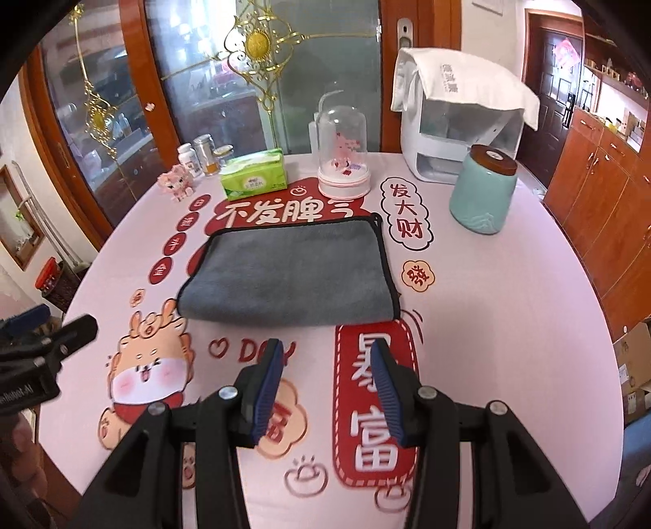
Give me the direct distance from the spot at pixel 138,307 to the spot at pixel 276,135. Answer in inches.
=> 22.1 in.
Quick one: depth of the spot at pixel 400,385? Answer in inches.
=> 3.1 in.
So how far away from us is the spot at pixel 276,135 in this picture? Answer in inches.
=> 24.0 in.
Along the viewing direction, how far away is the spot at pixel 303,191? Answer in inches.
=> 19.2 in.
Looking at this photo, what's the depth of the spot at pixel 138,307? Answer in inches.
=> 13.4 in.
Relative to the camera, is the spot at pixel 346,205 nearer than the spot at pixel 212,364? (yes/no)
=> No.
